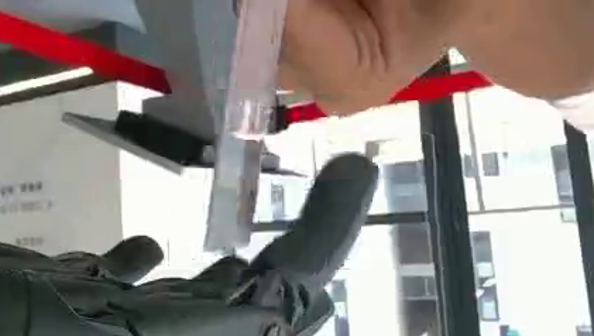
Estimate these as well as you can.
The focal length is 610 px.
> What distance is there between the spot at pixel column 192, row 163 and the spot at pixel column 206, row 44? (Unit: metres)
0.269 m
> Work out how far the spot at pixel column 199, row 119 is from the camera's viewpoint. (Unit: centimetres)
118.6 cm
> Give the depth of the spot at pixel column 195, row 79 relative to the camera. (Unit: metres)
1.187 m
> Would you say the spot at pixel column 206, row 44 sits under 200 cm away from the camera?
yes
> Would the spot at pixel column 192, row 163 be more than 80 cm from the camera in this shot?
yes
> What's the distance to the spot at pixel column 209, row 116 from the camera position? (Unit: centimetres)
117.4 cm
